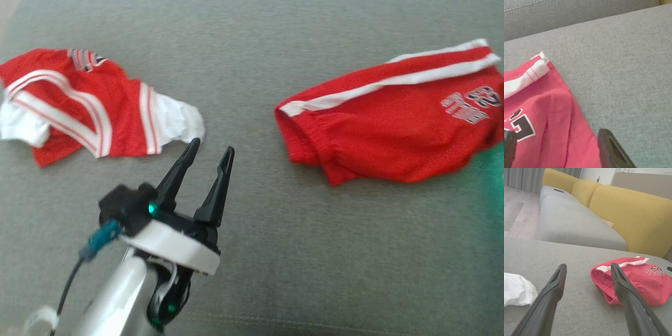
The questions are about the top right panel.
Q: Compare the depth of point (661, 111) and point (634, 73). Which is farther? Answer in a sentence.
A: Point (634, 73) is farther.
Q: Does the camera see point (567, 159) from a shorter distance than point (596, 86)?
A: yes
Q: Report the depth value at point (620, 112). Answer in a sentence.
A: Point (620, 112) sits about 165 mm away.
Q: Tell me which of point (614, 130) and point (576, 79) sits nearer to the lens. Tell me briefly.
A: Should be point (614, 130).
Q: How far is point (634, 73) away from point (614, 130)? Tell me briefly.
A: 64 mm
